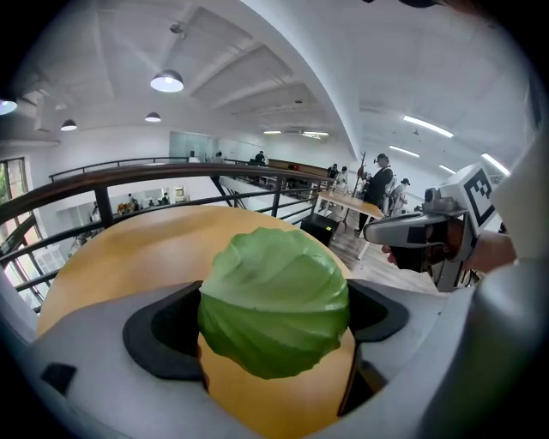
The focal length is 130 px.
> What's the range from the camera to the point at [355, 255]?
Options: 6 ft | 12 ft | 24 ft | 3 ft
6 ft
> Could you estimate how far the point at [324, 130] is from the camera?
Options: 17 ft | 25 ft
17 ft
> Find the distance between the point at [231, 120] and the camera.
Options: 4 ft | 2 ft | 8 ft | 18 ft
18 ft
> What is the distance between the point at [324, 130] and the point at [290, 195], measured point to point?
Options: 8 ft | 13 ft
13 ft
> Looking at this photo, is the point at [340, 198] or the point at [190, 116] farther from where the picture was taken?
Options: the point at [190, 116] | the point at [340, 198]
the point at [190, 116]
